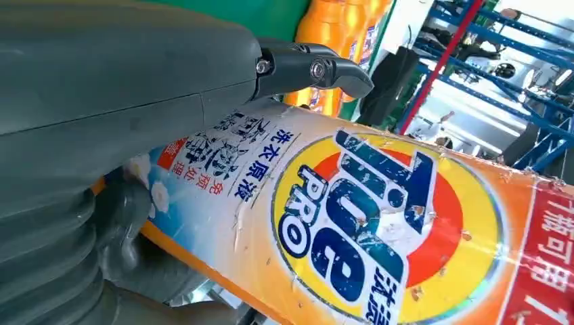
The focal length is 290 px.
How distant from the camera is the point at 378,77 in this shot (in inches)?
38.08

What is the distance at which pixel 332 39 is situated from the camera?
1.400ft

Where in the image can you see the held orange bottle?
[379, 231]
